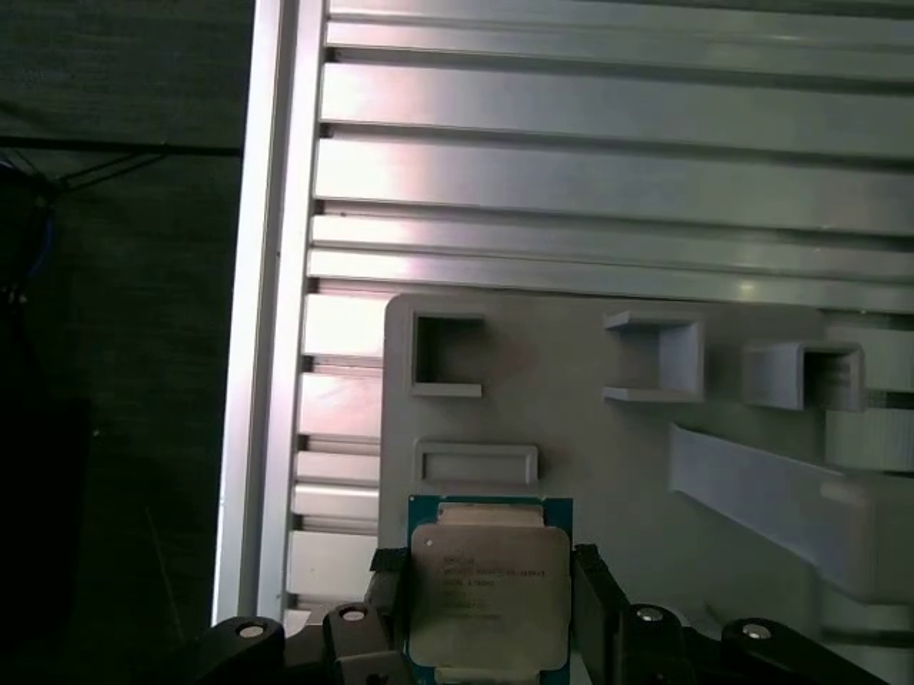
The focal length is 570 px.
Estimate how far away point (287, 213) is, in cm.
28.8
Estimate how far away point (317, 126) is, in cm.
29.0
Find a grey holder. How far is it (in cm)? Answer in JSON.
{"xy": [661, 343], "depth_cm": 27.3}
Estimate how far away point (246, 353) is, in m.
0.286
